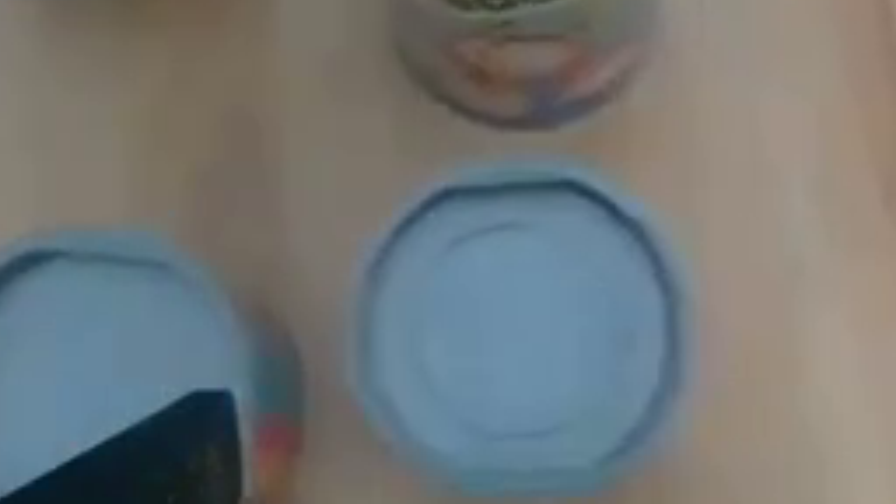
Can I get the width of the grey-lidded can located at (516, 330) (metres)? That'd be about 0.06 metres.
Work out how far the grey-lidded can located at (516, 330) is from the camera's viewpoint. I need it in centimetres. About 21 centimetres.
